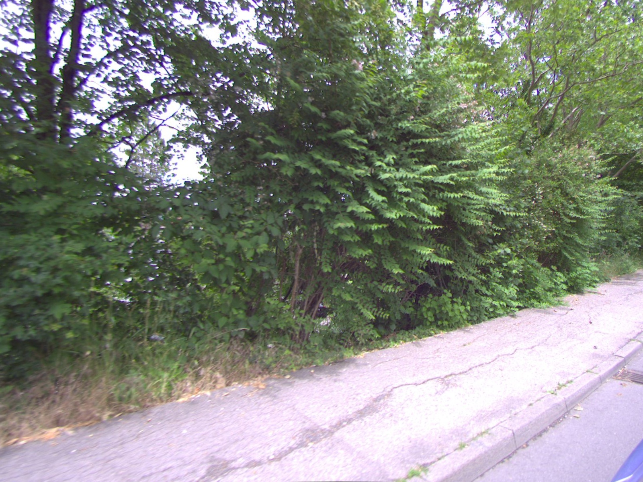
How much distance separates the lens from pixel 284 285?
20.4 ft

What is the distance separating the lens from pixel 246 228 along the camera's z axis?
4101mm

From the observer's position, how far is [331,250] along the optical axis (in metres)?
5.09

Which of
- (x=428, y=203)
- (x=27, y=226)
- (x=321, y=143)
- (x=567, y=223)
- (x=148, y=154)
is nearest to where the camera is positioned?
(x=27, y=226)

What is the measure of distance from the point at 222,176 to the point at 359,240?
1.70m

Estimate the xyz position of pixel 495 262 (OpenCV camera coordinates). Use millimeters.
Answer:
(3308, 399, 7426)

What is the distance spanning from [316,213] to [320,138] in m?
0.81

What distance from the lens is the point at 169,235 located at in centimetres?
360

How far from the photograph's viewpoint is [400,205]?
449 centimetres

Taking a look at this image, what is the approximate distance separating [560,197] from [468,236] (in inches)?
133

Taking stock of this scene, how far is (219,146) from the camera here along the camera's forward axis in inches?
188

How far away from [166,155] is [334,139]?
16.4 ft

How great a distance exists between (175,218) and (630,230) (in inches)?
769

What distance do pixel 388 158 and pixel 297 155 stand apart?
987 mm

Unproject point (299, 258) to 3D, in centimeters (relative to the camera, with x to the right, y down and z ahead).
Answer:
(-27, 21, 496)

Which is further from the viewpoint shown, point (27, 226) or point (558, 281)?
point (558, 281)

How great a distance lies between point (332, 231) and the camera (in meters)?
4.53

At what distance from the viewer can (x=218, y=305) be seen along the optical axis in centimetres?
1327

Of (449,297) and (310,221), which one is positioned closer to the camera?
(310,221)

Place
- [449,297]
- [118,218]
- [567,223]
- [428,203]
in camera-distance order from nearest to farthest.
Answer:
[118,218], [428,203], [449,297], [567,223]

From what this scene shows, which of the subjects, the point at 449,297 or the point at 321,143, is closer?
the point at 321,143

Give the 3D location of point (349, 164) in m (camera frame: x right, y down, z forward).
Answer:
(0.28, -0.75, 4.00)

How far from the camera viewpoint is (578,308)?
728 cm
